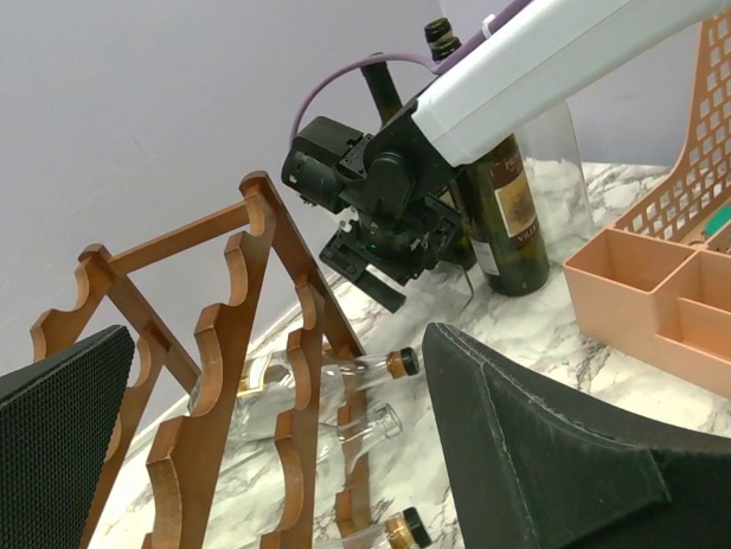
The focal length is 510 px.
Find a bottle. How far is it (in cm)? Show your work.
Position in the image: (489, 187)
Opposite edges: (471, 229), (534, 210)
Span in the image = sqrt((534 - 471)^2 + (229 - 210)^2) = 66 px
Physical span ≈ 6.7 cm
Depth = focal length * physical span / span in the image = 510 * 6.7 / 66 = 51.8 cm
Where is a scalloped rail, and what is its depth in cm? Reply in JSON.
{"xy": [186, 451], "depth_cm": 25.7}
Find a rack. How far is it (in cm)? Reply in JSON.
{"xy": [681, 300], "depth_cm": 41.3}
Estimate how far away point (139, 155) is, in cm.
62.9
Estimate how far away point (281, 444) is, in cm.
36.7
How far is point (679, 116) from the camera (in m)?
0.65
